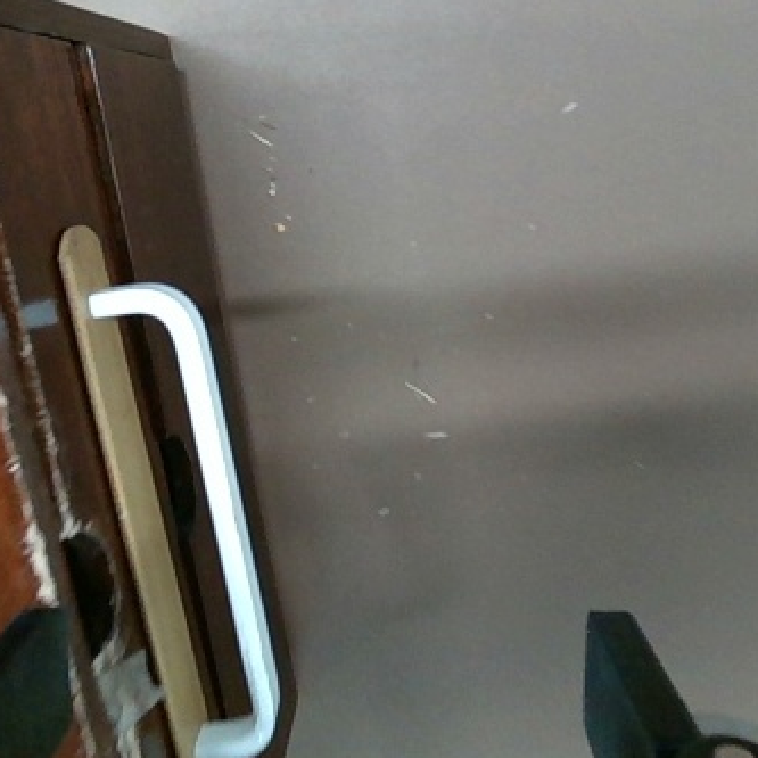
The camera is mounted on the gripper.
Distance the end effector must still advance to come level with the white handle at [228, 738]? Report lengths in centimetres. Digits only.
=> 11.4
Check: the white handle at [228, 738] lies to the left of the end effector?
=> Yes.
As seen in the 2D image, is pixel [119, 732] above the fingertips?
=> No.
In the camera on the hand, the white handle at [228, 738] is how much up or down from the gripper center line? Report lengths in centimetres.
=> 8.6 down
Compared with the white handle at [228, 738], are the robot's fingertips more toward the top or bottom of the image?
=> Top.
